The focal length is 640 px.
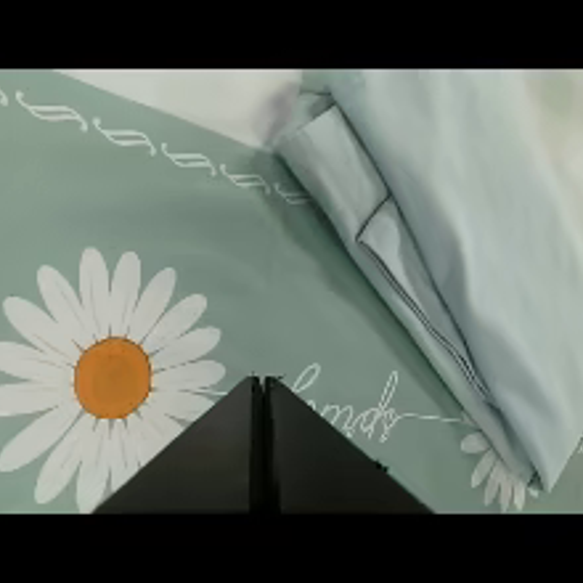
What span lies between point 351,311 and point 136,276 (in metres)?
0.138

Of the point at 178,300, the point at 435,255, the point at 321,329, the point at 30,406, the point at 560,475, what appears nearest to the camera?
the point at 30,406

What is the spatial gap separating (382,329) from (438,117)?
15.3cm

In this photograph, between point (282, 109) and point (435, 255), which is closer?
point (282, 109)

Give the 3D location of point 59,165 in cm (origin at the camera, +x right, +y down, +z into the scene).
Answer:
(-10.3, -5.6, 28.2)

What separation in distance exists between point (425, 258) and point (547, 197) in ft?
0.503

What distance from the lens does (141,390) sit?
30.0cm

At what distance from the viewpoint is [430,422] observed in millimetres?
421

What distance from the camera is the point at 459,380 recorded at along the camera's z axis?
17.32 inches

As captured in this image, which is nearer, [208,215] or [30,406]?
[30,406]

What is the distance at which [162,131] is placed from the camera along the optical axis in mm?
313

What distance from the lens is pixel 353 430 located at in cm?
38.1

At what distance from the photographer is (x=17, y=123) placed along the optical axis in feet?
0.891

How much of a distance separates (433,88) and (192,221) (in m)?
0.211

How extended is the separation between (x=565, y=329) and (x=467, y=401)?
0.130 m

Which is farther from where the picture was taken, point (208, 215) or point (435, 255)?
point (435, 255)

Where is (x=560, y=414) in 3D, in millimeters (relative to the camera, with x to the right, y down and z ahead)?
(204, 94, 489)

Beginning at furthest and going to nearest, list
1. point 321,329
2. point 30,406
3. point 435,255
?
1. point 435,255
2. point 321,329
3. point 30,406

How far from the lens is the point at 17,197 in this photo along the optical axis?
0.886 feet

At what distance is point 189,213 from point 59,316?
3.27 inches

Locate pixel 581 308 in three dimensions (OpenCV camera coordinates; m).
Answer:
(0.239, 0.014, 0.532)

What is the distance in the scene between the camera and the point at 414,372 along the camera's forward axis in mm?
414

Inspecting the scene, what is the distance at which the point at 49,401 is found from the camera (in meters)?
0.274
